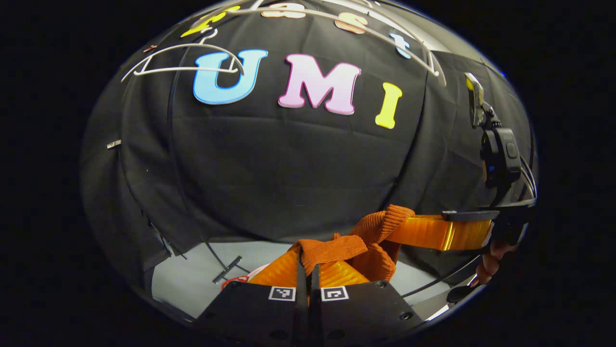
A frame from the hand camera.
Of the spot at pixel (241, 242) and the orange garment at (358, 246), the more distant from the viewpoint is the spot at pixel (241, 242).
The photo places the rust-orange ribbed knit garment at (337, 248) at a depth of 11.6 centimeters.
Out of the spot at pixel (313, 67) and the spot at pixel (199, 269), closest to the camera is the spot at pixel (313, 67).
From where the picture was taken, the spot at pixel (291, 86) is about 50.7 centimeters away.
